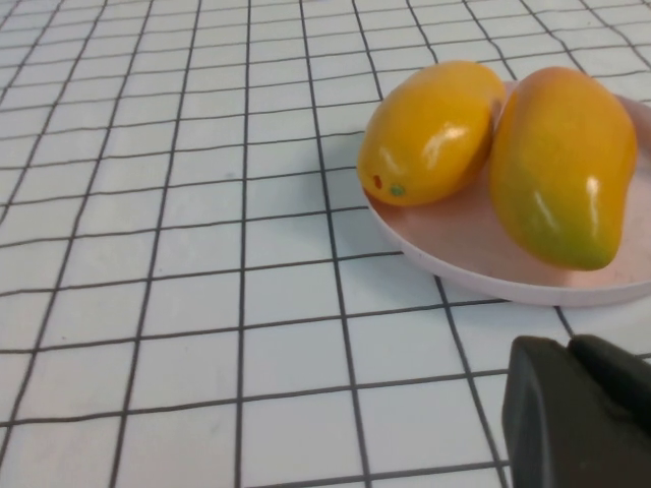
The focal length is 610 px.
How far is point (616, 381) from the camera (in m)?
0.091
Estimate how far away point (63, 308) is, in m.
0.312
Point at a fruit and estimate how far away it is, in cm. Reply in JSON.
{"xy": [425, 146], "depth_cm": 29.7}
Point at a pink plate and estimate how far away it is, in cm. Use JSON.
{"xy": [453, 238], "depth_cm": 31.8}
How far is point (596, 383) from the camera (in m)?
0.092
